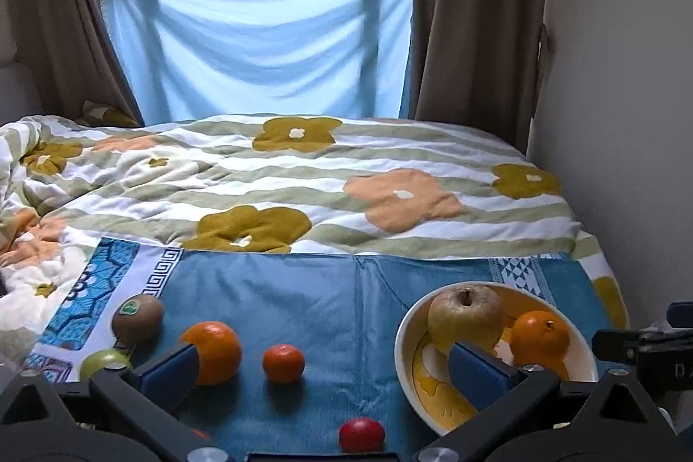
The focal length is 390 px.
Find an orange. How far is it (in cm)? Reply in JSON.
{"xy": [217, 346], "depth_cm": 32.1}
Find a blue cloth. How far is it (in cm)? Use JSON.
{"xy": [313, 43], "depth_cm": 144.3}
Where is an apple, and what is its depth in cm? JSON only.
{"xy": [468, 313], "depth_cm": 32.0}
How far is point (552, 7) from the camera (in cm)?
103.9
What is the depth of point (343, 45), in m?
1.447
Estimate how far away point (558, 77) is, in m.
1.109
